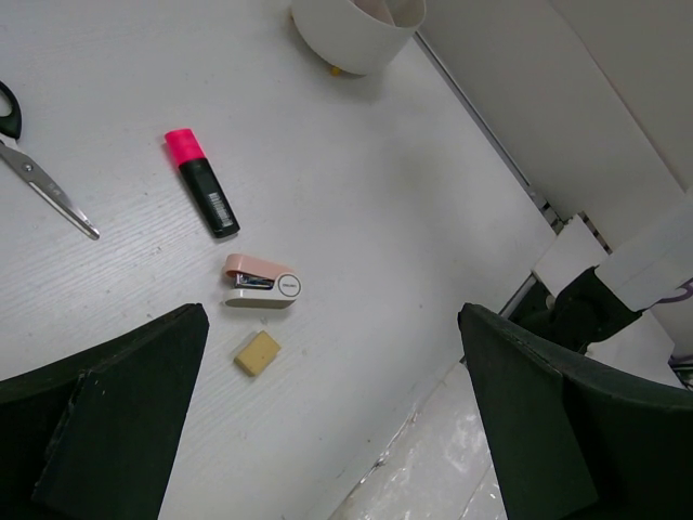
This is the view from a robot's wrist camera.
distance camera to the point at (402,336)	436 millimetres
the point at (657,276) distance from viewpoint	366 millimetres
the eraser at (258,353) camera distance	345 millimetres
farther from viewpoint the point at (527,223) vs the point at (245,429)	the point at (527,223)
